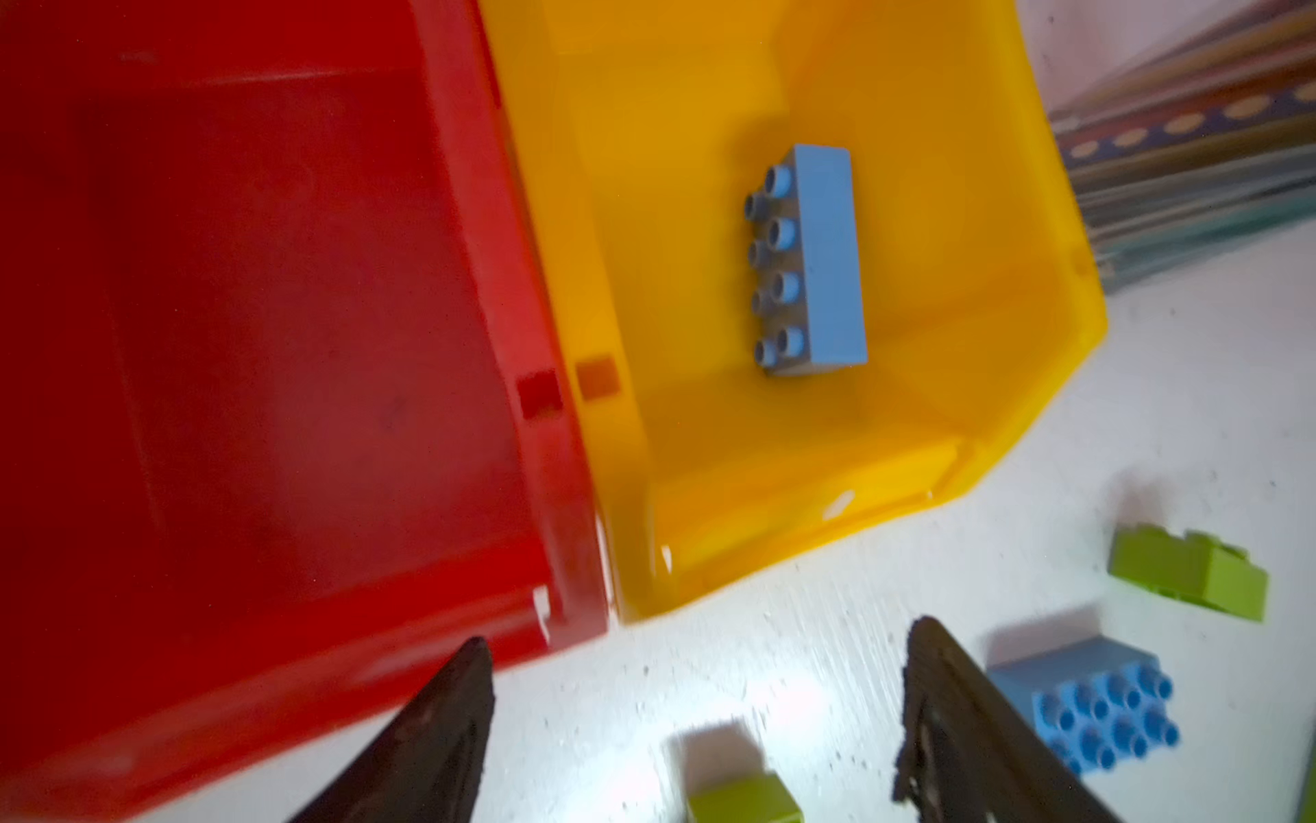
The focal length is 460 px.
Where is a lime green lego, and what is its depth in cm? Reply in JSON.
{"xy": [1199, 570], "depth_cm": 17.6}
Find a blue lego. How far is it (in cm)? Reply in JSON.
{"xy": [806, 301], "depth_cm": 13.6}
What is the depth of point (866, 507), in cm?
13.1
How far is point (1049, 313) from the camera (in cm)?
10.5
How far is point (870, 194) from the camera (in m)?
0.143
